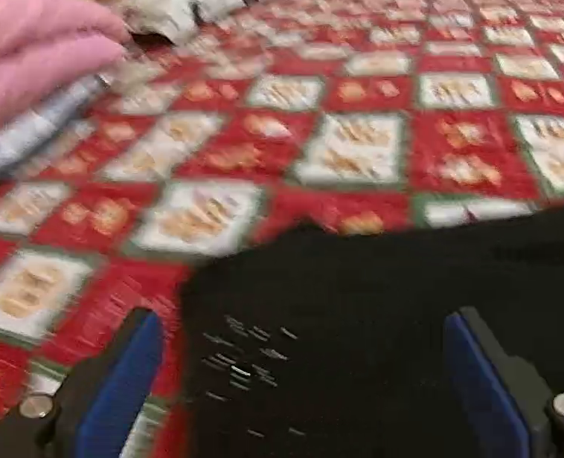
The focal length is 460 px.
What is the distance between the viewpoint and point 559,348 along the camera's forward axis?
0.15m

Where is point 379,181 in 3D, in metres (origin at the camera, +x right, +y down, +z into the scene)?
(0.071, -0.035, 0.326)

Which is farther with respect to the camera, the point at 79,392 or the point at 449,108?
the point at 449,108

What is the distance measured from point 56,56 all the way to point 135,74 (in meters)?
0.18

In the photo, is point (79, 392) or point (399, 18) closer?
point (79, 392)

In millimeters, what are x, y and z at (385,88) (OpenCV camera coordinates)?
(116, -156, 483)

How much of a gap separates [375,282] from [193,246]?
137 millimetres

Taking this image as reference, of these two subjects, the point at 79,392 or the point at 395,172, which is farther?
the point at 395,172

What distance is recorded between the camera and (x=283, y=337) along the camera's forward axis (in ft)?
0.59

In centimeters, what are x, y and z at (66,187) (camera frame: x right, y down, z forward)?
(-20.3, -3.6, 39.4)

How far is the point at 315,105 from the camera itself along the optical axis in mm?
464

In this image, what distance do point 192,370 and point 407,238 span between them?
12.0cm

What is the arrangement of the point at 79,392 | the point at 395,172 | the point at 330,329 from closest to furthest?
the point at 79,392 < the point at 330,329 < the point at 395,172

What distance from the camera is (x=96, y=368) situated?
8.4 centimetres

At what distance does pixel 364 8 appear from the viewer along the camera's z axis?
3.036 feet

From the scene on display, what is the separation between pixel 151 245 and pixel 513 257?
0.731ft

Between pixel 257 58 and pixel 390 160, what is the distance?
0.38 m

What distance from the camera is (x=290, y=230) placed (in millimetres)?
240

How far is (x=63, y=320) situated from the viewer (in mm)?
252

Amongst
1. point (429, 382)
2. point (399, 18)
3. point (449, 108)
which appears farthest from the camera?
point (399, 18)

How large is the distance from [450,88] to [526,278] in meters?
0.33

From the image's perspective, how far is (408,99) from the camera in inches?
17.63

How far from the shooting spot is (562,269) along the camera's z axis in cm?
18.4
